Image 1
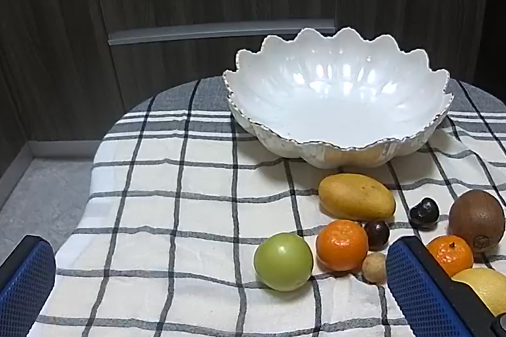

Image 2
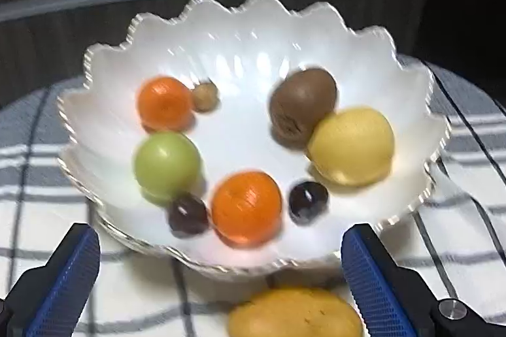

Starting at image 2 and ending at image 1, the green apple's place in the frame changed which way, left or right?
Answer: Right.
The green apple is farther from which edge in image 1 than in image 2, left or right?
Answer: Left.
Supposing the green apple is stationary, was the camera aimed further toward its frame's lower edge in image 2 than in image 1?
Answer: Yes.
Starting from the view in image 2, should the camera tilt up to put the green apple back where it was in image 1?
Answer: Yes.
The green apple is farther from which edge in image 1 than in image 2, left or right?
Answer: Left.
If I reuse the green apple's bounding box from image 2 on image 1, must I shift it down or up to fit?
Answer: Down.
